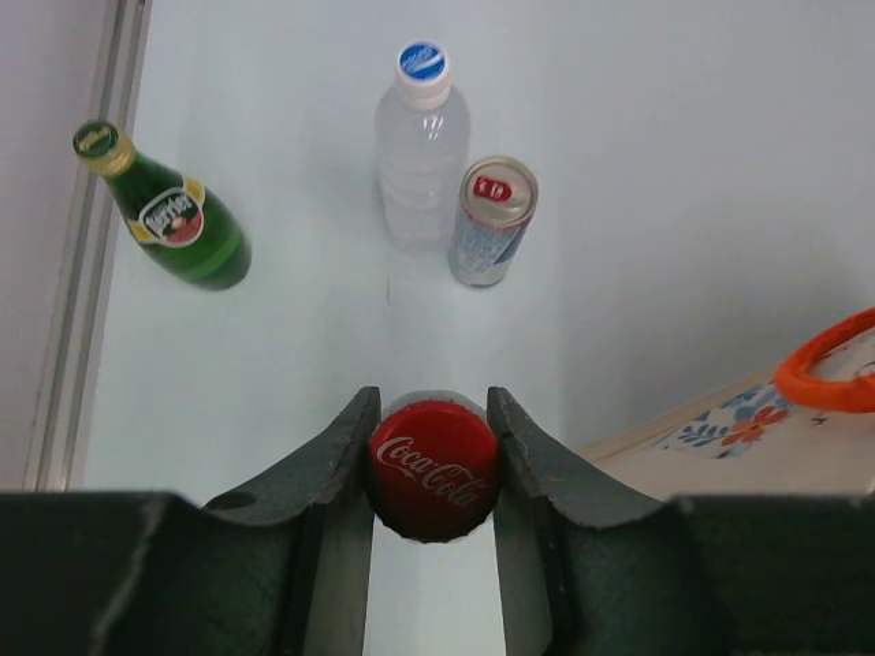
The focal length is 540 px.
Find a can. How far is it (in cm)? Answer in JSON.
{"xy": [499, 190], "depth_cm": 35.4}
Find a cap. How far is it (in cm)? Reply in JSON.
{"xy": [424, 82], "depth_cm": 28.7}
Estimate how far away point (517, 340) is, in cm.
46.7
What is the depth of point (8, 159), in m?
0.446
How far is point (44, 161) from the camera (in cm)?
48.4
